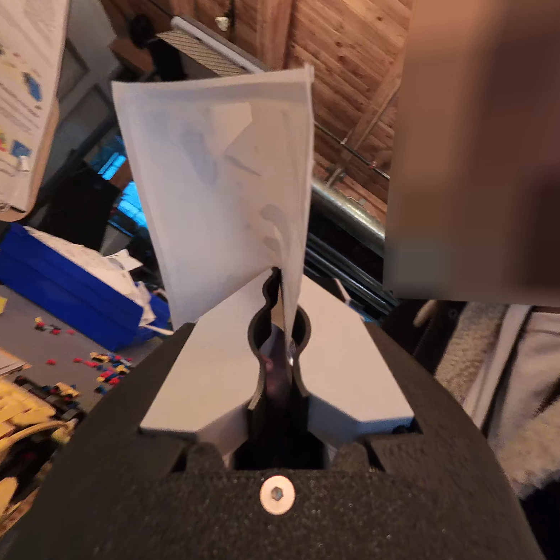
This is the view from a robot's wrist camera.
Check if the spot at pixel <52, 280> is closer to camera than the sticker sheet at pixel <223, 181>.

no

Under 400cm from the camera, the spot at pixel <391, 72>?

yes

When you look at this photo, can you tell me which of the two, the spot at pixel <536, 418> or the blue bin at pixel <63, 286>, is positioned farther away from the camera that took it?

blue bin at pixel <63, 286>

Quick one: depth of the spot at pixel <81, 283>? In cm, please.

53.4

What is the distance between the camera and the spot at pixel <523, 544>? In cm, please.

4.4

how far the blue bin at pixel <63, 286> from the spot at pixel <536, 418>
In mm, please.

666

